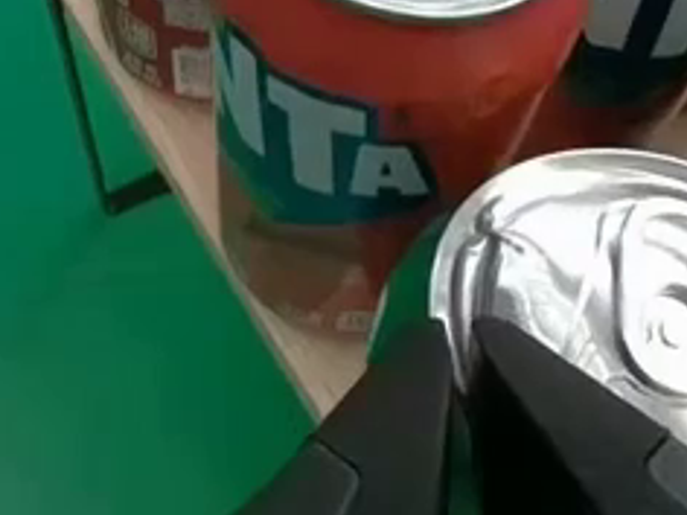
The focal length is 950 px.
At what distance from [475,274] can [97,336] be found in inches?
11.89

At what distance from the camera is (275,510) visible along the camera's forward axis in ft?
0.21

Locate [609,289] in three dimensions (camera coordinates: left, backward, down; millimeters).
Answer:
(-31, -108, 4)

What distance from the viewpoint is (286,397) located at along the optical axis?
385 millimetres

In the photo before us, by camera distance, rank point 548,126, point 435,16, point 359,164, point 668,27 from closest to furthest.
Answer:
point 435,16 < point 359,164 < point 668,27 < point 548,126

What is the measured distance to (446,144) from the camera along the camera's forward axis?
0.500 ft

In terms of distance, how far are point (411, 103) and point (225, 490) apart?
0.26 metres

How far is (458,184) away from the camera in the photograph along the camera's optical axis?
16.6 centimetres

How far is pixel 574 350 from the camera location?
0.10 m

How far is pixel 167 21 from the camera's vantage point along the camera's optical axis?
0.736 ft

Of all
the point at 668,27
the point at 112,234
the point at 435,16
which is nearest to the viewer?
the point at 435,16

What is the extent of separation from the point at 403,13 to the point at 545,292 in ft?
0.15

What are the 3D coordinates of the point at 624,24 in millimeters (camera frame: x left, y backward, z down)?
(-55, -180, -46)

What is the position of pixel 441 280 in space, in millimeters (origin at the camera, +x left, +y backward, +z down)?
(-12, -111, 3)

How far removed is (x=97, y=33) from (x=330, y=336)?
11.1cm

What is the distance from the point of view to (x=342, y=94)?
144 millimetres

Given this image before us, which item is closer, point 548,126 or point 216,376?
point 548,126

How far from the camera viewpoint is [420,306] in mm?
115

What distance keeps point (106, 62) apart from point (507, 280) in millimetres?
187

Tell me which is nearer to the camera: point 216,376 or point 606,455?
point 606,455

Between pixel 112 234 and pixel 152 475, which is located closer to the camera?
pixel 152 475

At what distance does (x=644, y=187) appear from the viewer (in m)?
0.11

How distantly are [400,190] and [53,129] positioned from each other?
29.9 centimetres
